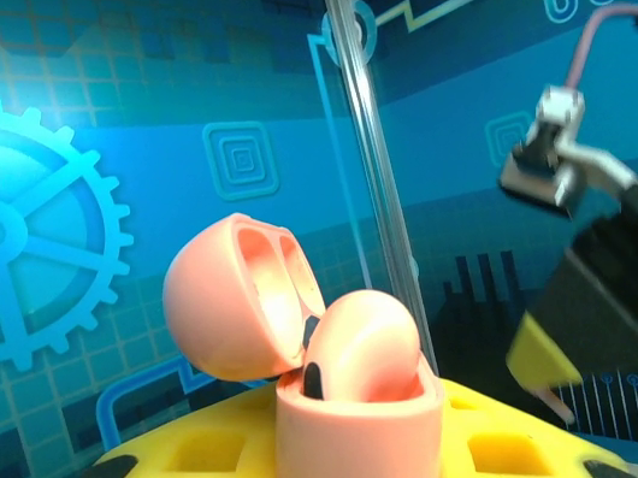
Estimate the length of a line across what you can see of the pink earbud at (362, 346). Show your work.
Real span ~ 1.6 cm
Edges: (308, 346), (419, 346)
Span in pixels = 419 - 308 = 111 px
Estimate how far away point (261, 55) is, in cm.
75.3
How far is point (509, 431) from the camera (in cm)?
6.8
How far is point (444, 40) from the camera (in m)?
0.766
